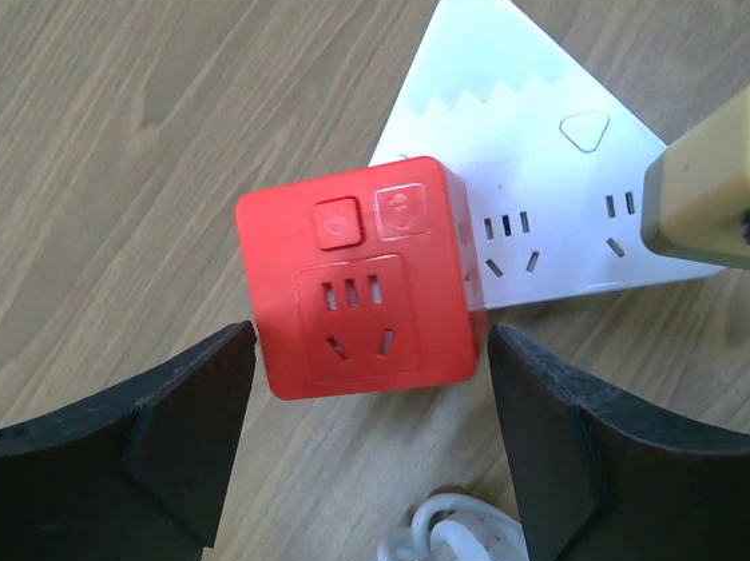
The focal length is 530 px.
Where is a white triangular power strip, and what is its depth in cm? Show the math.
Pixel: (535, 135)
Edges: (422, 38), (626, 286)
Apparent size = sqrt((626 - 422)**2 + (286 - 38)**2) = 321 px
Real size ~ 11.3 cm
Depth = focal length * real size / apparent size = 530 * 11.3 / 321 = 18.7 cm
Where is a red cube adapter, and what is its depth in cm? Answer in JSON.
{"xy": [357, 278], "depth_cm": 13.7}
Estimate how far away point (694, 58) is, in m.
0.209
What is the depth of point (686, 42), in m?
0.211
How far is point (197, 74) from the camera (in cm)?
26.5
